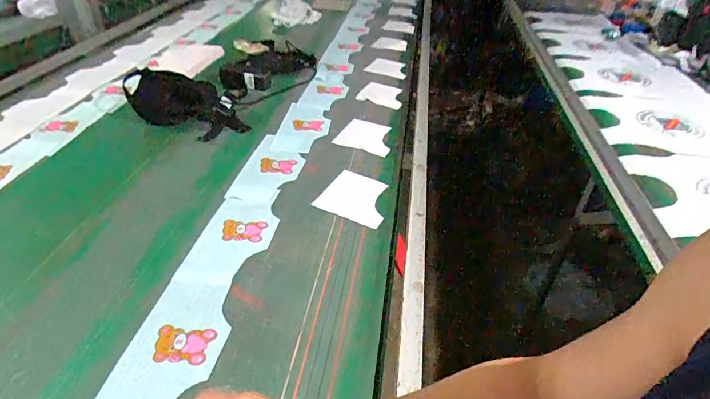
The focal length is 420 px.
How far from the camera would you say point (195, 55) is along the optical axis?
153.4cm

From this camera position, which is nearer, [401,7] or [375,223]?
[375,223]

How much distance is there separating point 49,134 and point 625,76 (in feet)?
5.953

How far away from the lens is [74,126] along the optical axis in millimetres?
1070

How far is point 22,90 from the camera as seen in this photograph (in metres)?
2.054

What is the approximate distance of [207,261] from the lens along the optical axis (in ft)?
2.436

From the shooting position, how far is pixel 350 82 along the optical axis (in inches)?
54.99

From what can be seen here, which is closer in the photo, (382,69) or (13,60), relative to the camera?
(382,69)

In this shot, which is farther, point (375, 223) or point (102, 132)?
point (102, 132)

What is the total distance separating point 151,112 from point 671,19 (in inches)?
82.27

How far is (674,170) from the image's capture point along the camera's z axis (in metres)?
1.054

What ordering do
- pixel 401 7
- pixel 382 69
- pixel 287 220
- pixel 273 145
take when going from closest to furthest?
1. pixel 287 220
2. pixel 273 145
3. pixel 382 69
4. pixel 401 7

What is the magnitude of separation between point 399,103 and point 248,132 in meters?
0.462

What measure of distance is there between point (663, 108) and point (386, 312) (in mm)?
1125

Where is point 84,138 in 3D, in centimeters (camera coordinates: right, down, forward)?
(-66.2, -14.9, 102.5)

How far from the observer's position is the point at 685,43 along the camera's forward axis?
5.424 ft

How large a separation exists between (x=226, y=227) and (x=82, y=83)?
858 millimetres

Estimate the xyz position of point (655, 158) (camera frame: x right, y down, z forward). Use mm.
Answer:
(753, -104, 1048)

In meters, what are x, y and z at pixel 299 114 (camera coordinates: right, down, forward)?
(-0.158, -0.240, 1.182)

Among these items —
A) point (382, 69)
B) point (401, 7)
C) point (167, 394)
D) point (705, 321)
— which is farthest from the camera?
point (401, 7)

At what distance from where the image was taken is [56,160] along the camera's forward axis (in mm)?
963

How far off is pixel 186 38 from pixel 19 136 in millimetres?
733

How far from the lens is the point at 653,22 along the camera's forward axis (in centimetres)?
186.2
